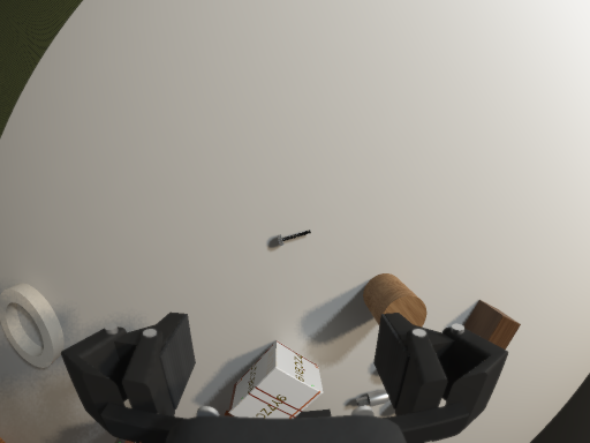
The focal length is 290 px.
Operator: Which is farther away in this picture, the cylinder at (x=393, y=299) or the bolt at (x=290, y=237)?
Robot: The bolt
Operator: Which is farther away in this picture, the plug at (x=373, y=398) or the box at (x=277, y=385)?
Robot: The plug
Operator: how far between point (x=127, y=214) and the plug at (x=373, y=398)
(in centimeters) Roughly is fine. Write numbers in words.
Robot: Thirty-two centimetres
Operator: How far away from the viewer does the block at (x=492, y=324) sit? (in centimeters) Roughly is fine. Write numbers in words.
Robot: Twenty-four centimetres
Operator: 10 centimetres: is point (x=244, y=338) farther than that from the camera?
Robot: Yes
